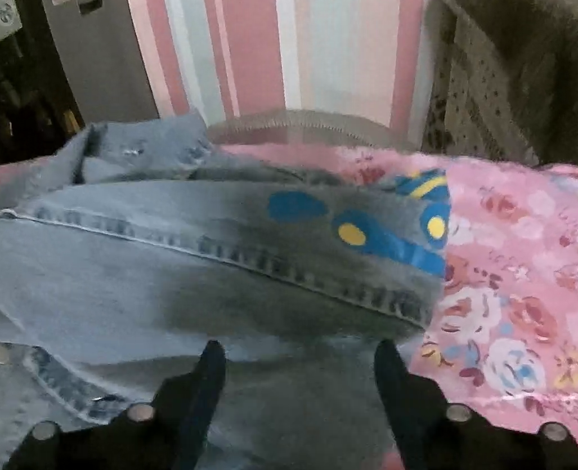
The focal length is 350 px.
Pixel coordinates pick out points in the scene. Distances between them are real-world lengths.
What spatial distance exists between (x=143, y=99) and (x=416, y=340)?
808mm

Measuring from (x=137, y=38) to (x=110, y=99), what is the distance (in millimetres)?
187

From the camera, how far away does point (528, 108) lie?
0.884 feet

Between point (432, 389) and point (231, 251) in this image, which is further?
point (231, 251)

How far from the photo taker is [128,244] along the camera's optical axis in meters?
0.18

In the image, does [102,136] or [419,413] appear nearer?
[419,413]

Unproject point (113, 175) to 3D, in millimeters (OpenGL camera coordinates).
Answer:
(-153, 54, -273)

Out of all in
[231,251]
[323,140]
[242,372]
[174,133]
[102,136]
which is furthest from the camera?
[323,140]

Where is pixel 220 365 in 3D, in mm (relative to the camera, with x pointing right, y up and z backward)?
(-22, -41, -103)

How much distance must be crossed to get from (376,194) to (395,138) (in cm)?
57.4

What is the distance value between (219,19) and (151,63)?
0.20 meters

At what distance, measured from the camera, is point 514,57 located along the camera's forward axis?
0.923ft

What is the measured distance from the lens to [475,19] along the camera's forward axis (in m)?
0.35

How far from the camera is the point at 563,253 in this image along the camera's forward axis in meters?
0.19

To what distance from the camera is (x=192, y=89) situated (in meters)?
0.76

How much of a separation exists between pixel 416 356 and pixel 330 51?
2.153 ft

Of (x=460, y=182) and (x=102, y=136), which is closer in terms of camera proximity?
(x=460, y=182)

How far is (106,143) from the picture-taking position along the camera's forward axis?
318 millimetres

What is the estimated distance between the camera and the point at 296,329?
0.14 m

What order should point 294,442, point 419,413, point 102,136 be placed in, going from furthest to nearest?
1. point 102,136
2. point 294,442
3. point 419,413

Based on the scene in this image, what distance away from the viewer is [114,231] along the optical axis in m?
0.18

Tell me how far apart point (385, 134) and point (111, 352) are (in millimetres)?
669

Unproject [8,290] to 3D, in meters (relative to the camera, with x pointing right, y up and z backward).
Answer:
(-0.186, -0.033, -0.171)
